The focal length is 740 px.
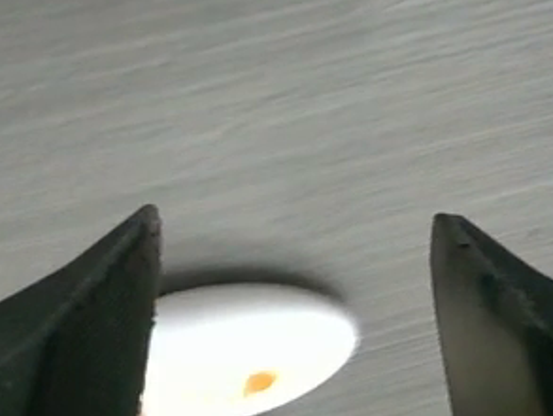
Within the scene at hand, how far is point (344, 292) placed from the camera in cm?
27.5

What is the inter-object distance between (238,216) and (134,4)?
0.080 metres

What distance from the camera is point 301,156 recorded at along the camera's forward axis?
0.228 meters

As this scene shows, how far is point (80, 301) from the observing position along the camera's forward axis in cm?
9.9

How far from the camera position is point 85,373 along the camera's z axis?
0.323 ft

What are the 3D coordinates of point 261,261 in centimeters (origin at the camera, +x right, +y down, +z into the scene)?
(-0.5, 1.8, 25.6)

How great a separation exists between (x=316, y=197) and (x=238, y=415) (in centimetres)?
8.7

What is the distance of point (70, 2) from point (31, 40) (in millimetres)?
15

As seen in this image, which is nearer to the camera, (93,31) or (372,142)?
(93,31)

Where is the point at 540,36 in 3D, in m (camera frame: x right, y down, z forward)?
(0.079, -0.051, 0.213)

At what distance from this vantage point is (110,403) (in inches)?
4.43

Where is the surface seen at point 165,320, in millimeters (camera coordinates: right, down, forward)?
(-35, 35, 242)

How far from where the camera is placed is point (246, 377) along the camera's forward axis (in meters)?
0.257

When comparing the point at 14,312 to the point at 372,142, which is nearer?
the point at 14,312

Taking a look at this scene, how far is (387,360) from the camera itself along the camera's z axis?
0.309m

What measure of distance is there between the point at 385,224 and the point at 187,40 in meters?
0.099

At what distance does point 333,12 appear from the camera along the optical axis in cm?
19.6

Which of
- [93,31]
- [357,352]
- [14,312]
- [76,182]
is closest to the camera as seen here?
[14,312]

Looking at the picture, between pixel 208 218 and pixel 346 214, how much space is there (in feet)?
0.150

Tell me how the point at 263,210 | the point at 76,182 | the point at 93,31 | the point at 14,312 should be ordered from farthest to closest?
the point at 263,210 > the point at 76,182 > the point at 93,31 > the point at 14,312

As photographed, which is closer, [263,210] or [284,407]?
[263,210]

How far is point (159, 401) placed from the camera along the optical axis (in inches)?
10.05

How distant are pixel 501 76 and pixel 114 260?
0.487ft
